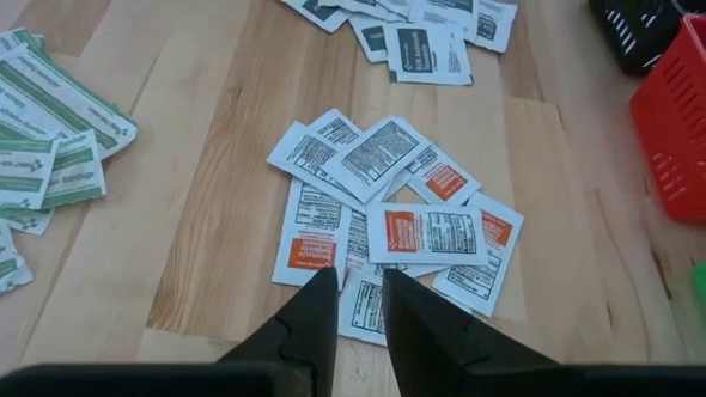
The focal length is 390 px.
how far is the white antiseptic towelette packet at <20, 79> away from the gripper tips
21.8 centimetres
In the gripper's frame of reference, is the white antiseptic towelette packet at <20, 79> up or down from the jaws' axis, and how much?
up 5.1 centimetres
